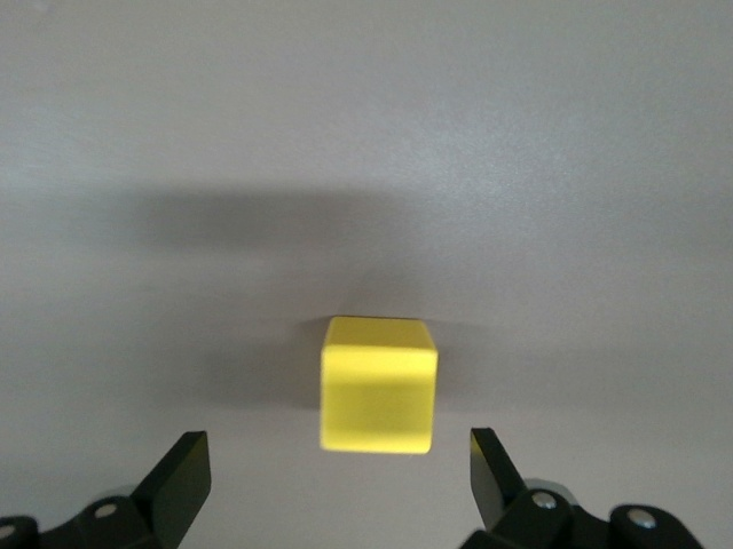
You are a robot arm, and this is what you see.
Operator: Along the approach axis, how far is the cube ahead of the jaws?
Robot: 29 mm
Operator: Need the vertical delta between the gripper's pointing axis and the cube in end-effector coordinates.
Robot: 9 mm up
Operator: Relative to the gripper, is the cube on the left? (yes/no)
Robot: no
